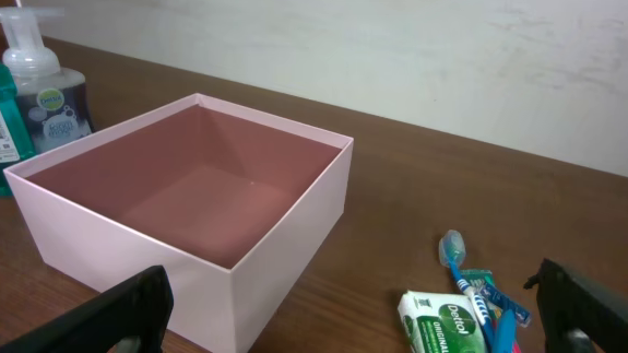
1. How far across, left or right, is the blue toothbrush at pixel <451, 245> from the jaws? No need to be exact.
Right 103mm.
2. How much do the fingers need to go left or right to get in line with the teal mouthwash bottle at pixel <12, 141>? No need to be exact.
Left 321mm.
3. Robot, how far forward along the gripper's pointing direction is the teal mouthwash bottle at pixel <12, 141> from your fingertips? No need to be exact.
Approximately 241mm.
4. Tell me the distance from the viewpoint to the blue toothbrush at pixel <451, 245>. No need to be exact.
Approximately 332mm.
